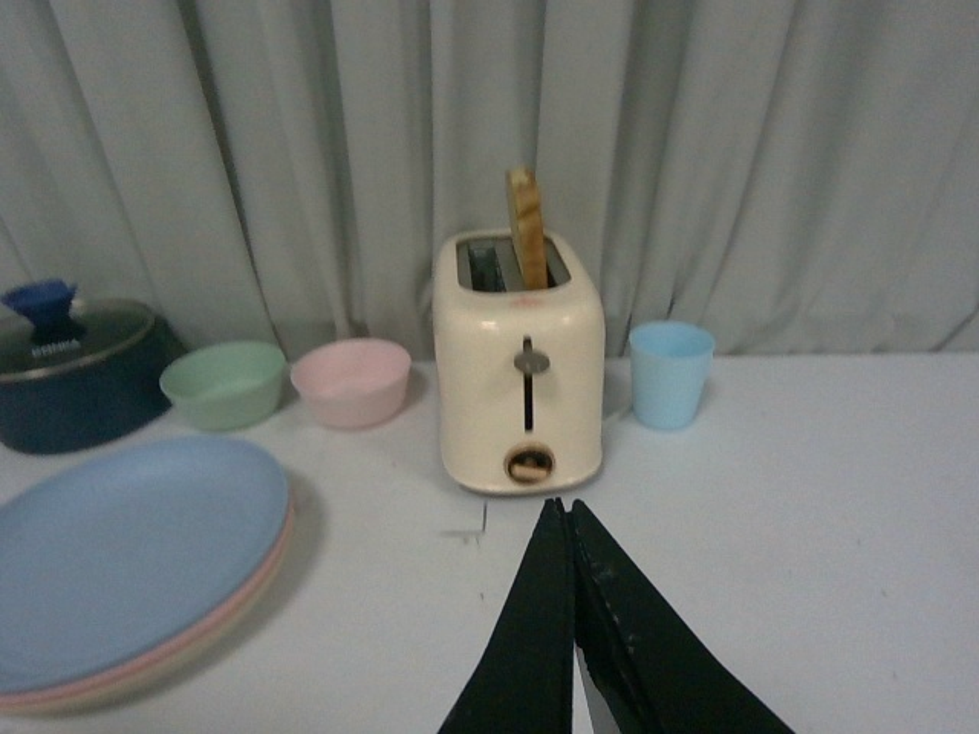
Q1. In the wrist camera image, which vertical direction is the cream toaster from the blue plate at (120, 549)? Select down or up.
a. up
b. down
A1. a.

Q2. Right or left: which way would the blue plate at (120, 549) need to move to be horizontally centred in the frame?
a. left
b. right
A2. b.

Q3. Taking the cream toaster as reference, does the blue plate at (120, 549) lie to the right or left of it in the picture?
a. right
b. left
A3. b.

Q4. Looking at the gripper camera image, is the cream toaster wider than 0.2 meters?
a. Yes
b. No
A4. b.

